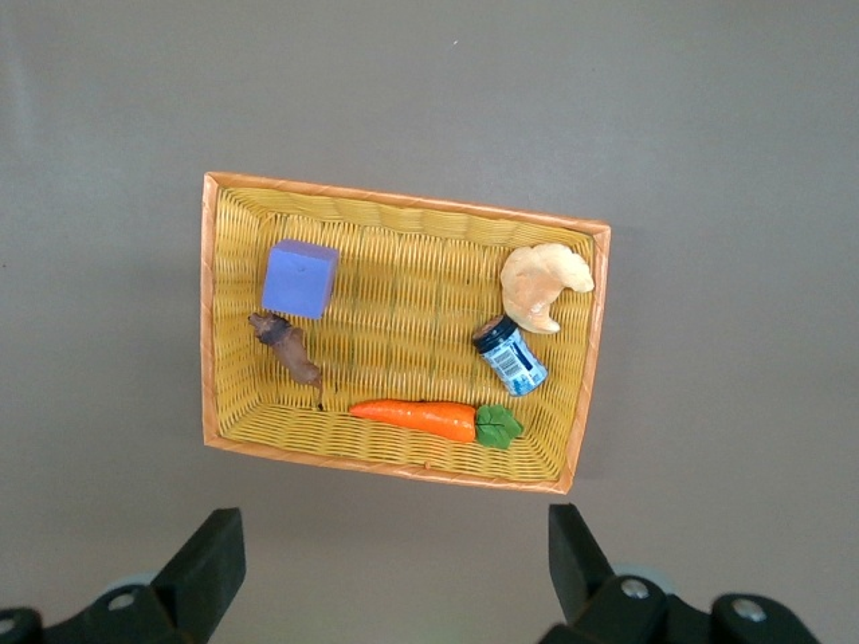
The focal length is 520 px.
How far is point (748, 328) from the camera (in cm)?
57.3
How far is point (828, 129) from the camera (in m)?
0.532
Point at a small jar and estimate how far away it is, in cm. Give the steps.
Pixel: (499, 341)
Edge pixels: (487, 324), (533, 388)
Apparent size = √((533 - 487)² + (388 - 324)²) = 79 px
Actual size ≈ 8.3 cm
Depth = focal length · actual size / apparent size = 520 · 8.3 / 79 = 54.6 cm
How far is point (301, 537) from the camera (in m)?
0.635
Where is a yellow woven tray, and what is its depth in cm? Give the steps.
Pixel: (422, 260)
Edge pixels: (201, 310), (597, 361)
Apparent size = √((597 - 201)² + (361 - 310)²) = 399 px
Actual size ≈ 39.7 cm
Depth = focal length · actual size / apparent size = 520 · 39.7 / 399 = 51.7 cm
